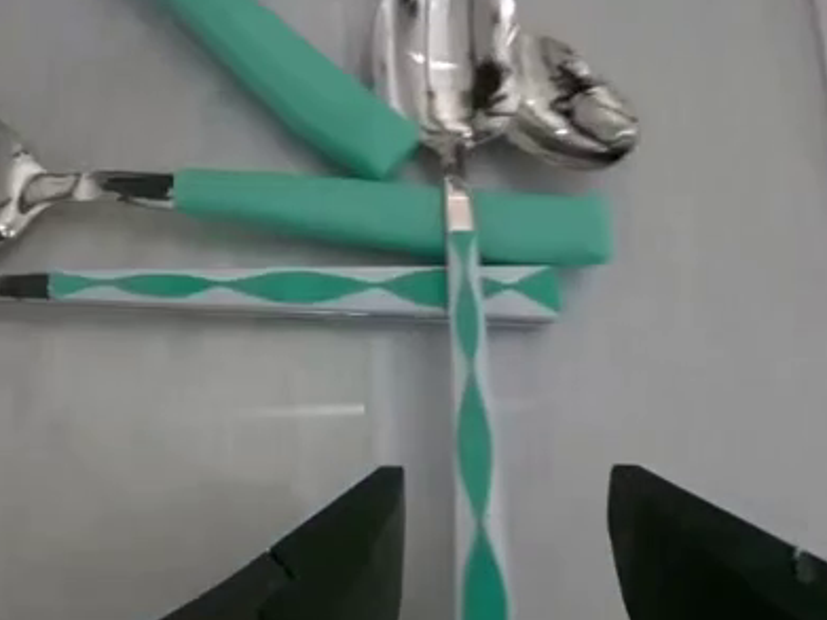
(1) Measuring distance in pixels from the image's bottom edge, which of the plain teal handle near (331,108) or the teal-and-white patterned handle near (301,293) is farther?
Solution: the plain teal handle
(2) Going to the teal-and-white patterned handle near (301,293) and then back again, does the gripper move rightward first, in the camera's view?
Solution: no
